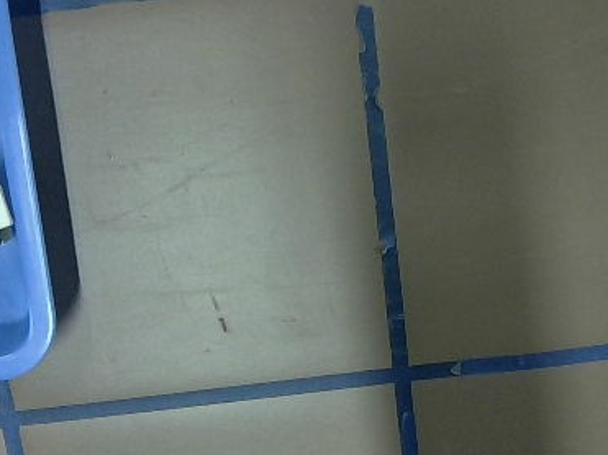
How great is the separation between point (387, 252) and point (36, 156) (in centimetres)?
20.6

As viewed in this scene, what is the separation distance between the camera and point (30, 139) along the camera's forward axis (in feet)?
1.402

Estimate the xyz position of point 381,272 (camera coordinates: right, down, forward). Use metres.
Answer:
(0.045, 0.026, 0.441)

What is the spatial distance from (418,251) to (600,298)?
111mm

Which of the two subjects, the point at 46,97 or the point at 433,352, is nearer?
the point at 46,97

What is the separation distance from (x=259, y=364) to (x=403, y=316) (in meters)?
0.090

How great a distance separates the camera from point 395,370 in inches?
17.88

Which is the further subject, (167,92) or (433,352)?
(433,352)

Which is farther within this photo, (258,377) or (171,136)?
(258,377)

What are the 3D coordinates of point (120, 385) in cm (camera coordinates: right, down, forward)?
(-11.0, 9.5, 46.0)

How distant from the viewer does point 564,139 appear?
1.379ft

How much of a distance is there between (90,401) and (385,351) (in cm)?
18.0

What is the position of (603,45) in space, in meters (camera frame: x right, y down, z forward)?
(0.164, -0.100, 0.408)

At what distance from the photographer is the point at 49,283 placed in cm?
42.2

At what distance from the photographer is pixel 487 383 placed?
455 mm

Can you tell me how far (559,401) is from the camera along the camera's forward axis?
0.456m

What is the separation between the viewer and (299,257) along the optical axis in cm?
44.0

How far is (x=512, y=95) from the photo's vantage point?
0.416m

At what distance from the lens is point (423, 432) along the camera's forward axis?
1.519 ft

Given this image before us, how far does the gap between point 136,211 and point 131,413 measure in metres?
0.125

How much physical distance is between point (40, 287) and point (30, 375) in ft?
0.238
